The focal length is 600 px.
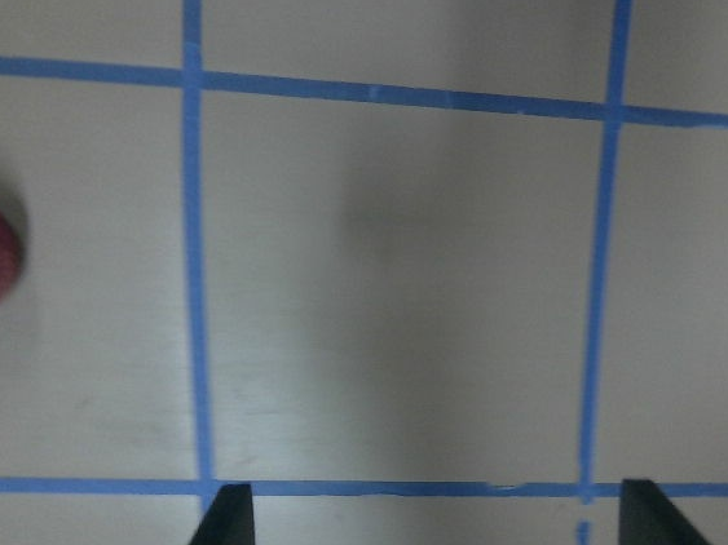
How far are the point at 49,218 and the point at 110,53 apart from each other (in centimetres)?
9.6

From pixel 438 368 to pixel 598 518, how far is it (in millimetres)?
151

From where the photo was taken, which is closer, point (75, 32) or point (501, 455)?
point (75, 32)

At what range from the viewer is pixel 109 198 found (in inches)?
13.33

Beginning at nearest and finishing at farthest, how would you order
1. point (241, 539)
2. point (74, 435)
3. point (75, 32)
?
point (241, 539) → point (75, 32) → point (74, 435)

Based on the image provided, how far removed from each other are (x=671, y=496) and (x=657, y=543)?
0.316 meters

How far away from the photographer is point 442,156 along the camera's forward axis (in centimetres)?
34.4

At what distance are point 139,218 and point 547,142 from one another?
0.237m

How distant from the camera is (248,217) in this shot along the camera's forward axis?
0.344 metres

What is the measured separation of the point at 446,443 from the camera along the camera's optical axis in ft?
1.222

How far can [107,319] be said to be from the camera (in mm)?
349

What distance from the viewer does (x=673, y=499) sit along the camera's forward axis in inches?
15.26

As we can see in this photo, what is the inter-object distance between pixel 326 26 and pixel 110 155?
0.138 metres

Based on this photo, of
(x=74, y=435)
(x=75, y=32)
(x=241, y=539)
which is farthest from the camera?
(x=74, y=435)

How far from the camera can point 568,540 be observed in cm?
38.8

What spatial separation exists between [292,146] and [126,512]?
24.3cm

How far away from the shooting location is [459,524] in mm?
382

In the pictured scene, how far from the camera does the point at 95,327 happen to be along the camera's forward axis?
35.0 centimetres

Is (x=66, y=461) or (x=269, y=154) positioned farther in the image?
(x=66, y=461)

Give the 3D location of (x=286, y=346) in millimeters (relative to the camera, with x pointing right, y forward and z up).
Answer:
(-46, 357, -44)

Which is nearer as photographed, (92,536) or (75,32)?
(75,32)

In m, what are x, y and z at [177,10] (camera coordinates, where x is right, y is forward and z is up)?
(-0.099, 0.324, 0.139)

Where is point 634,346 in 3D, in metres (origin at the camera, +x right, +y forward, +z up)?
(0.169, 0.369, -0.047)
